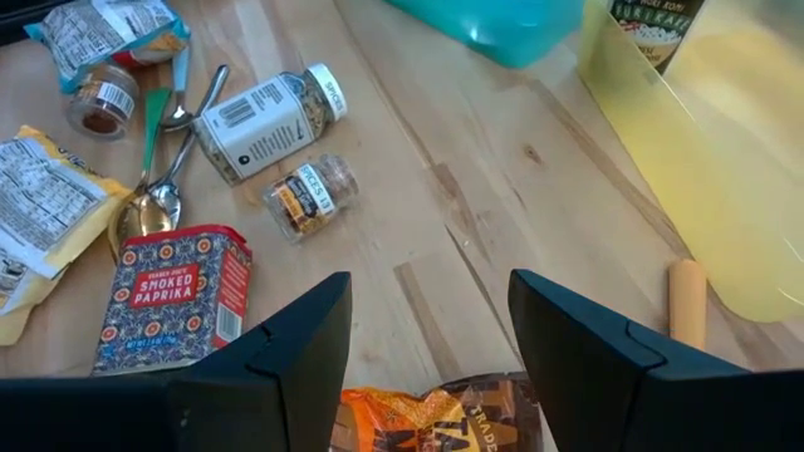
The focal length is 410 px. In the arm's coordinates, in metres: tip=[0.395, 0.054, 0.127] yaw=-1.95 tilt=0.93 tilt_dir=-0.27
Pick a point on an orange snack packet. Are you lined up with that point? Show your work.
Orange snack packet: pixel (434, 421)
Going straight down, the gripper lands at: (454, 387)
Gap right in the picture ~ -0.011 m
Gap up in the picture ~ -0.017 m
Picture right, in the arm's axes = (cos(yaw), sin(yaw)) = (cos(-1.95), sin(-1.95)) = (-0.370, -0.929)
Picture up, in the arm's axes = (-sin(yaw), cos(yaw)) = (0.929, -0.370)
Move = gap right * picture right + gap up * picture up = -0.011 * (-0.370, -0.929) + (-0.017) * (0.929, -0.370) = (-0.012, 0.017) m
New position = tip + move = (0.395, 0.054) + (-0.012, 0.017) = (0.383, 0.071) m
Length of the move = sqrt((-0.012)**2 + 0.017**2) = 0.021 m
Lined up (within 0.02 m)? 0.021 >= 0.02, so no
